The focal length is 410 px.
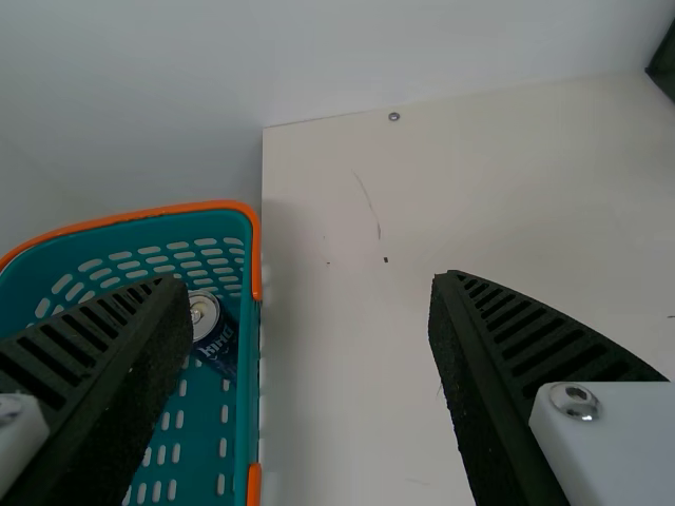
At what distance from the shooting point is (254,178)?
60.9 cm

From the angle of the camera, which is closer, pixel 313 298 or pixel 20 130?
pixel 313 298

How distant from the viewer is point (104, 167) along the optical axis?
0.562 metres

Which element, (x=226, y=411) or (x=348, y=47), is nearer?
(x=348, y=47)

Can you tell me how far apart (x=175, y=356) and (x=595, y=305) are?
1.216 feet

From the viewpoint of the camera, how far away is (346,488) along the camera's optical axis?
0.314 meters

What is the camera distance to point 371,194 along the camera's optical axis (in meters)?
0.457

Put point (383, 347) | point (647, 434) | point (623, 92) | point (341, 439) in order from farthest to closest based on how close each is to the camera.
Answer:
point (623, 92) → point (383, 347) → point (341, 439) → point (647, 434)

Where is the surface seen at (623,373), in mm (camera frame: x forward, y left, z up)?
(76, -53, -24)

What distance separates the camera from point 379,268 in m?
0.409

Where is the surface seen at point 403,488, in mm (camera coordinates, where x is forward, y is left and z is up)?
(309, -50, -183)

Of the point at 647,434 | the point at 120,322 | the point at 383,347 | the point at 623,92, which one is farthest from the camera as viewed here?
the point at 623,92

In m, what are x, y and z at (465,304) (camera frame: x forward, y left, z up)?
(0.102, -0.032, -0.014)

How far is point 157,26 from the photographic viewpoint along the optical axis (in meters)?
0.415

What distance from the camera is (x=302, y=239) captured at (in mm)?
438

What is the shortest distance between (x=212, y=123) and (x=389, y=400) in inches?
15.40

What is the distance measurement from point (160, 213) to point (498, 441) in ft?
1.404

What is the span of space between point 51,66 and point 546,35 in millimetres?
547

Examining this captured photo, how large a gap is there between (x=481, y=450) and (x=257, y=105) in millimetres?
493

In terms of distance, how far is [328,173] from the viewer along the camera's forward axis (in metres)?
0.481

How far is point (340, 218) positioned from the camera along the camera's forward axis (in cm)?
44.5

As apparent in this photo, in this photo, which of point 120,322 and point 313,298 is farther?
point 313,298

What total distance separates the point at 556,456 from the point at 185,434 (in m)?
0.512
